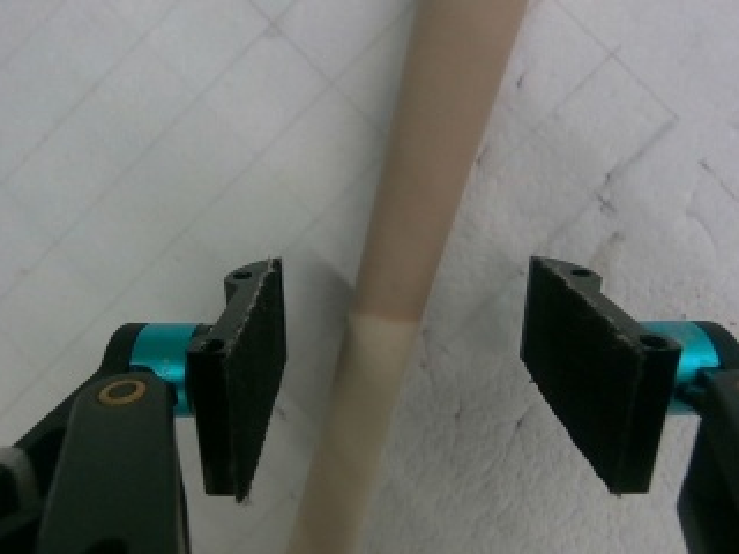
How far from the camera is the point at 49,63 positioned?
112mm

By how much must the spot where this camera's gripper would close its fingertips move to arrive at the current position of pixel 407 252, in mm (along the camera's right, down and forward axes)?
(3, -11, -10)

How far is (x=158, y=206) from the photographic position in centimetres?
11.0

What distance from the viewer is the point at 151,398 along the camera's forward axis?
0.203 feet

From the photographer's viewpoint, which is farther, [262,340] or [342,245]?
[342,245]

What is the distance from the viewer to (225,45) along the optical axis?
0.364 feet

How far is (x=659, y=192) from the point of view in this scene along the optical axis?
110 mm

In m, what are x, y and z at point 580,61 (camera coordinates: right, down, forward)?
(0.046, -0.047, 0.111)

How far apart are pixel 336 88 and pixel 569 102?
5.1 centimetres

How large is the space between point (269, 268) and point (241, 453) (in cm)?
3.2

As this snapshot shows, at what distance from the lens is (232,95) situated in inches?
4.37

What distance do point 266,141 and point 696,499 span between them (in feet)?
0.322

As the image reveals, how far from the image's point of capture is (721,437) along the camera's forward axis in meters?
0.059

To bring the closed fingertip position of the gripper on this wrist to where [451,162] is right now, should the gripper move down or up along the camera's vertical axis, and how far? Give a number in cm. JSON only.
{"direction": "up", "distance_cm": 3.0}

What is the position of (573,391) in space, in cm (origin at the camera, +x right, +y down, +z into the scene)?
(3.2, 1.8, 7.9)

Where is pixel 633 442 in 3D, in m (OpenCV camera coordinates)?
(0.035, 0.022, 0.067)

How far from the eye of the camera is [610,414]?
2.75 inches

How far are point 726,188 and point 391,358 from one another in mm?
81

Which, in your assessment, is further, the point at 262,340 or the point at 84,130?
the point at 84,130

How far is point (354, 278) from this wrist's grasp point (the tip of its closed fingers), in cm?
1.1

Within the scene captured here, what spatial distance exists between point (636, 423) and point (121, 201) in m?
0.107

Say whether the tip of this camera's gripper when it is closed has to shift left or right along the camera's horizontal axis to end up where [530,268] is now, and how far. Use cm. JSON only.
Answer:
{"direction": "right", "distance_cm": 2.4}

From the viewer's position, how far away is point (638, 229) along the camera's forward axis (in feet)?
0.362

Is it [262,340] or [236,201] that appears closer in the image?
[262,340]

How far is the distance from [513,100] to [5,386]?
0.132 meters
